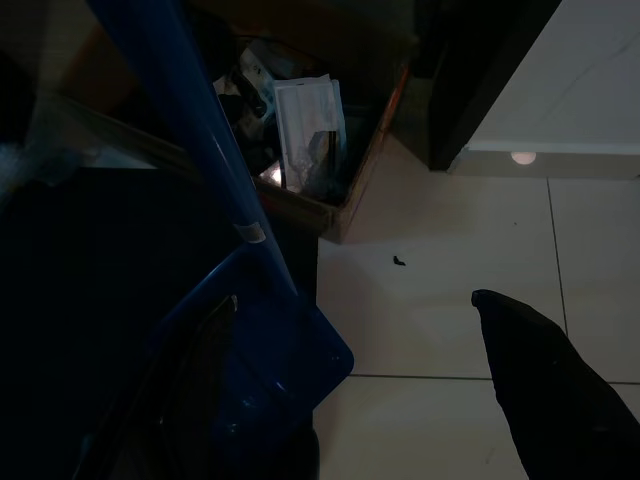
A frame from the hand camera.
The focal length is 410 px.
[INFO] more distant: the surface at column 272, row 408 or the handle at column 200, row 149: The surface at column 272, row 408
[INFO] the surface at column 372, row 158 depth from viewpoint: 24 inches
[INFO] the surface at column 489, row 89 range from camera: 20 inches
